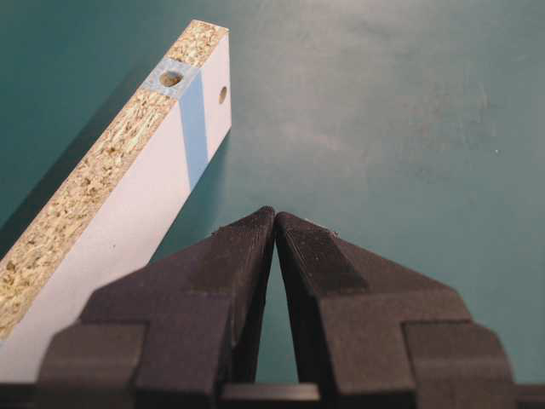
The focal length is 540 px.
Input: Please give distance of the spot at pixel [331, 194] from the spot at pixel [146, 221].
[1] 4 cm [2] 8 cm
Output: [2] 8 cm
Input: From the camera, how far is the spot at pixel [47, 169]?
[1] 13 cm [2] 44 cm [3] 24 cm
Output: [3] 24 cm
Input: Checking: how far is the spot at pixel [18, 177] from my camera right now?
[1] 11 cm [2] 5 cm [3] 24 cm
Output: [3] 24 cm
